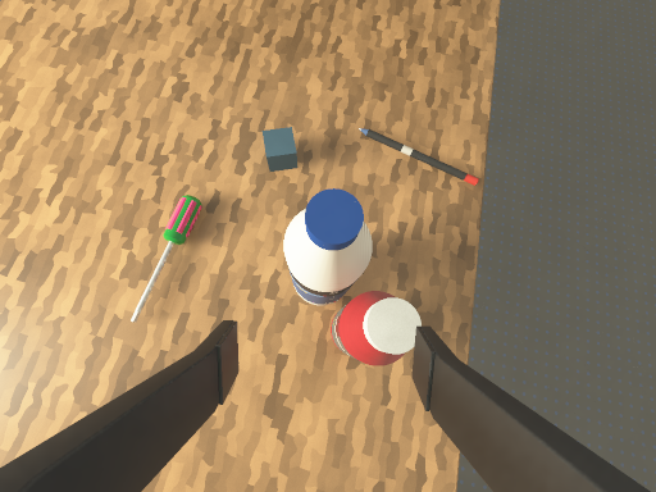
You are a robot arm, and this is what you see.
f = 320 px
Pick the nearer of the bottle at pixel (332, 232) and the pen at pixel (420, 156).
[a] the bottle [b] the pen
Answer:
[a] the bottle
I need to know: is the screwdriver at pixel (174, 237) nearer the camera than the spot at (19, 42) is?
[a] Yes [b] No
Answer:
[a] Yes
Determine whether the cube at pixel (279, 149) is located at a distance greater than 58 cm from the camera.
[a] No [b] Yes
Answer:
[a] No
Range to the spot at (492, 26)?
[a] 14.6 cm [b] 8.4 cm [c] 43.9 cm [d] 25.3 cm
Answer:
[c] 43.9 cm
